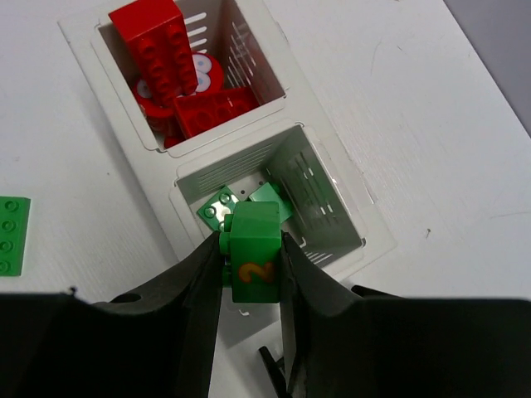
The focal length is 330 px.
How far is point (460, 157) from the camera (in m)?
0.341
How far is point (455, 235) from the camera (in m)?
0.329
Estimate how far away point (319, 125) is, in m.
0.180
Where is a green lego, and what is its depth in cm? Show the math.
Position in the image: (13, 207)
Opposite edges: (15, 197), (15, 275)
Span in the image = 275 - 197 = 78 px
True span ≈ 6.2 cm
Depth = focal length * true span / span in the image = 330 * 6.2 / 78 = 26.2 cm
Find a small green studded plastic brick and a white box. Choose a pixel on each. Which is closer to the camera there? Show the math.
Small green studded plastic brick: pixel (220, 205), depth ≈ 25.9 cm
White box: pixel (319, 178), depth ≈ 18.6 cm
Comparison: 18.6 < 25.9
Closer: white box
